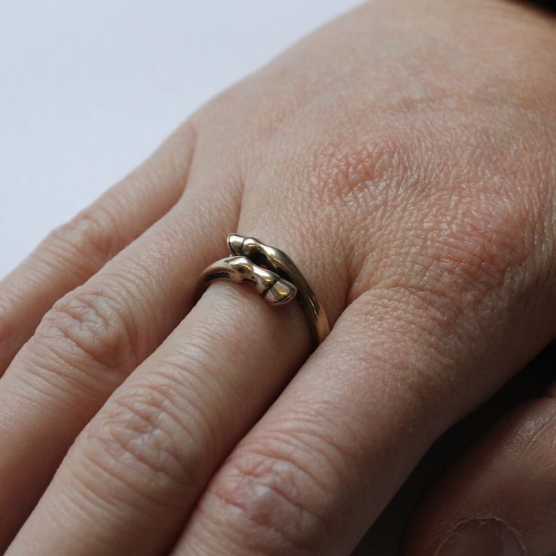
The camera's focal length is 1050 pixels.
1. What's the depth of the ring at pixel (269, 279) in this frame?
About 0.160 m.
2. Measure the ring at pixel (269, 279) for me, longest side.
About 0.020 m.
